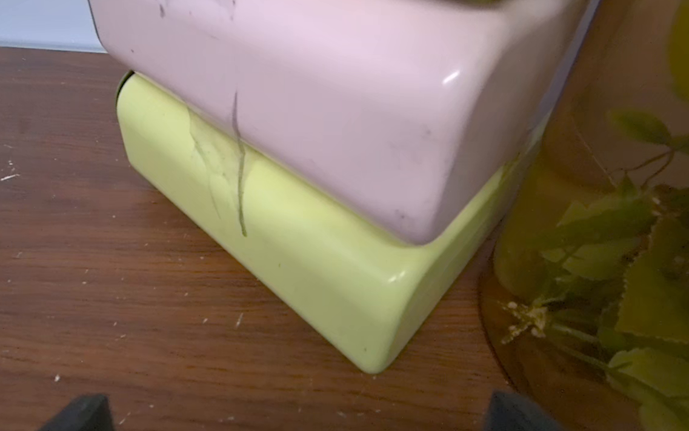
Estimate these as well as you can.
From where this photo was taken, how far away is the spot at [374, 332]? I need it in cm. That's 17 cm.
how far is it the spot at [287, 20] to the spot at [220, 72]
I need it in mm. 37 mm or so.
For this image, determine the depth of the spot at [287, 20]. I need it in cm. 13 cm from the camera.
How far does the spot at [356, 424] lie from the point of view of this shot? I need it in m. About 0.19 m.
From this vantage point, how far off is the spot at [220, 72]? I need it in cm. The camera is 15 cm from the spot at [220, 72].
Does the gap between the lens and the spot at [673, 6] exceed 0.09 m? Yes.
